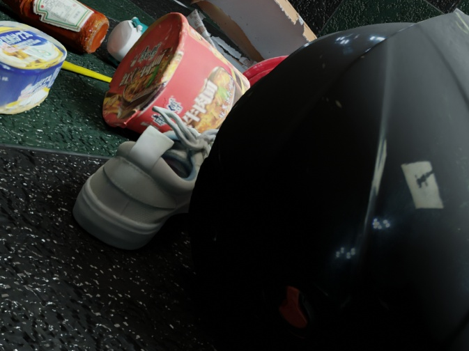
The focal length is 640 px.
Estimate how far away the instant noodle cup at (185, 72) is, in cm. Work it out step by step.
Edge pixels: (186, 17), (104, 120)
Physical size ≈ 14.3 cm
Size in pixels = √((186 - 104)² + (120 - 17)²) = 132 px
Depth = focal length · physical size / size in pixels = 640 · 14.3 / 132 = 69.3 cm
